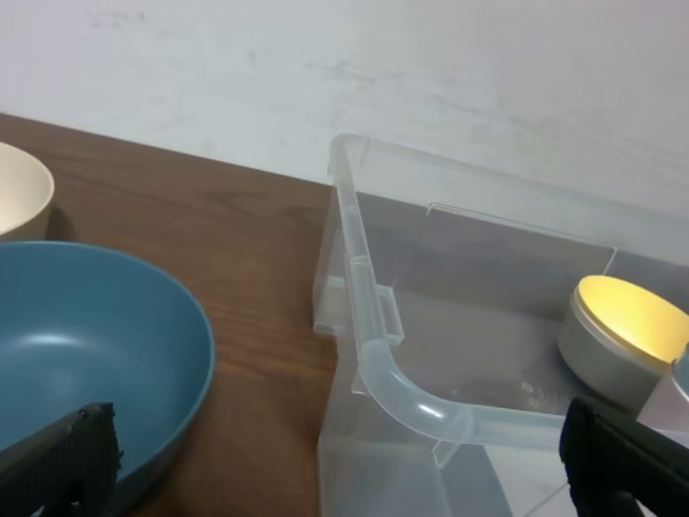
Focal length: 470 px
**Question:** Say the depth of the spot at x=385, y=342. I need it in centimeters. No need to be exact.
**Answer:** 17 cm.

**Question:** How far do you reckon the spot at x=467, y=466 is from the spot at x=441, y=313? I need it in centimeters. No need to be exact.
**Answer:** 27 cm.

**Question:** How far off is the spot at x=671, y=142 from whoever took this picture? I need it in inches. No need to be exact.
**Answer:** 25 in.

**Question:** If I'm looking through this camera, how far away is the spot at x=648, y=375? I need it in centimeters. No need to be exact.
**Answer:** 35 cm.

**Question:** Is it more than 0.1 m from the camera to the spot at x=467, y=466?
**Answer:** Yes.

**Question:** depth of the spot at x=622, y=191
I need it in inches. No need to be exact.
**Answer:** 26 in.

